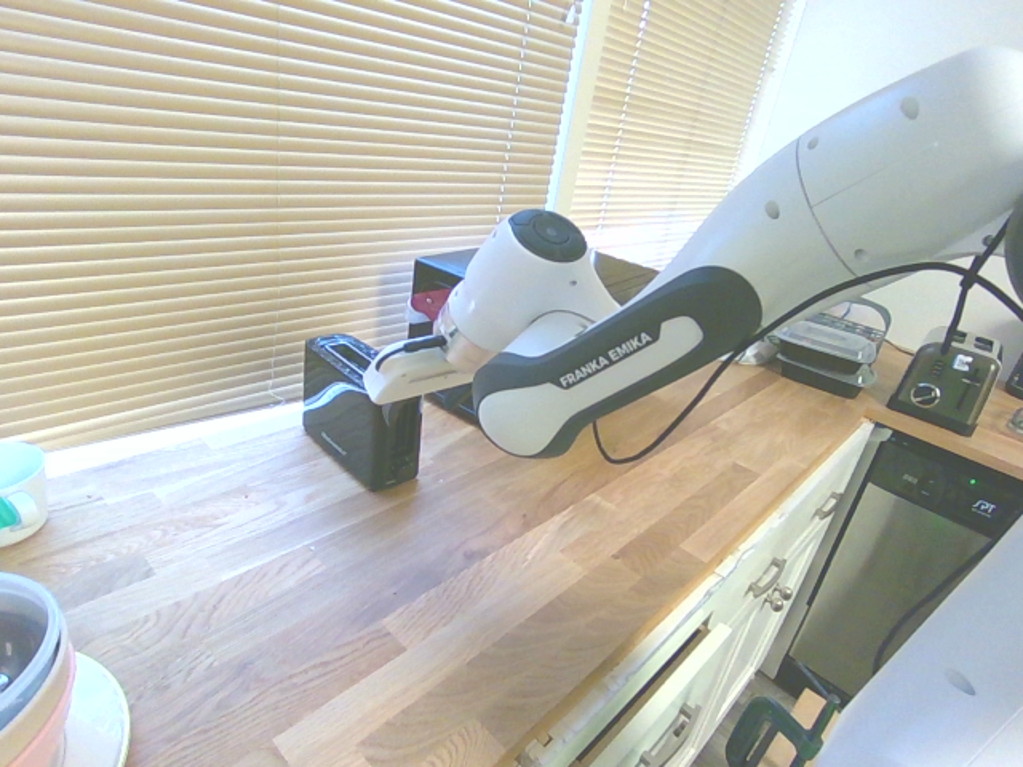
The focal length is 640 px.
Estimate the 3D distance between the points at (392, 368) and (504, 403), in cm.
16.6
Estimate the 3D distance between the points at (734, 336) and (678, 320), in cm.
3.6
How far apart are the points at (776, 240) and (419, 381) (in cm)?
38.8
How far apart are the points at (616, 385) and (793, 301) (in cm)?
13.0
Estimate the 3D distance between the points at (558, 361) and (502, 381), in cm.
5.5
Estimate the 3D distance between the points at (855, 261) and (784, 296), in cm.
4.5
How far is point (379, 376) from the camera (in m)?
0.64
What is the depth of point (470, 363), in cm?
63.9
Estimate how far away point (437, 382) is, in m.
0.70
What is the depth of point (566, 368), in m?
0.47
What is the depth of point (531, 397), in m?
0.50
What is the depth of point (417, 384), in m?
0.68
